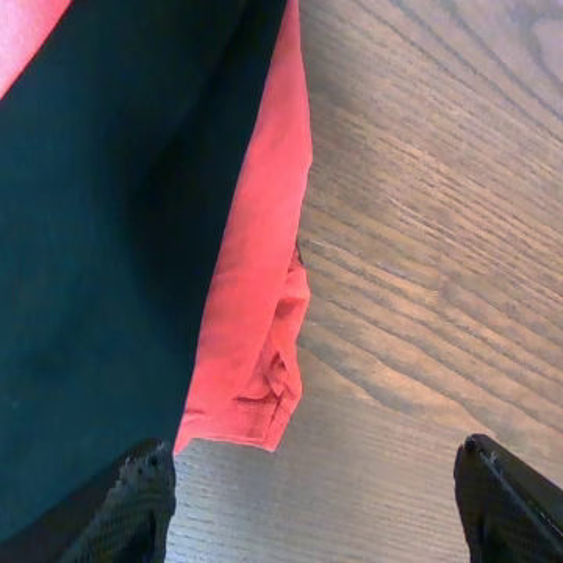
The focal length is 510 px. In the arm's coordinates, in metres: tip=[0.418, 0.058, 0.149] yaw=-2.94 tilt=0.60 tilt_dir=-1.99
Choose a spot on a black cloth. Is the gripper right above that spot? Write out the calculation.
Black cloth: at (8, 299)
Going straight down, the gripper lands at: (196, 364)
Gap right in the image ≈ -0.072 m
Gap up in the image ≈ 0.028 m
Image right, in the arm's axes = (cos(yaw), sin(yaw)) = (cos(-2.94), sin(-2.94)) = (-0.980, -0.200)
Image up, in the arm's axes = (-sin(yaw), cos(yaw)) = (0.200, -0.980)
Move = gap right × image right + gap up × image up = -0.072 × (-0.980, -0.200) + 0.028 × (0.200, -0.980) = (0.076, -0.013) m
New position = tip + move = (0.418, 0.058) + (0.076, -0.013) = (0.494, 0.045) m
Distance to move = √(0.076² + (-0.013)²) = 0.077 m
Lined up (within 0.02 m)? 0.077 ≥ 0.02, so no
